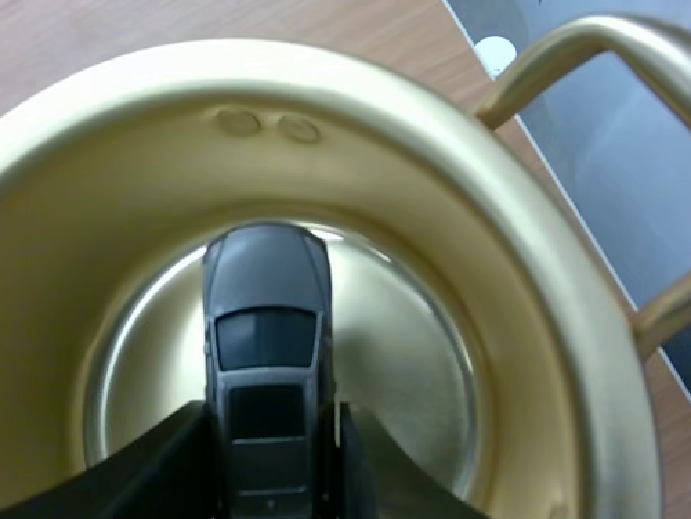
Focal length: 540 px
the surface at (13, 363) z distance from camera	143 millimetres
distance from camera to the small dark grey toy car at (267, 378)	103 millimetres
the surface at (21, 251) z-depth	130 millimetres
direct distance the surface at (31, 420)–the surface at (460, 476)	123 millimetres
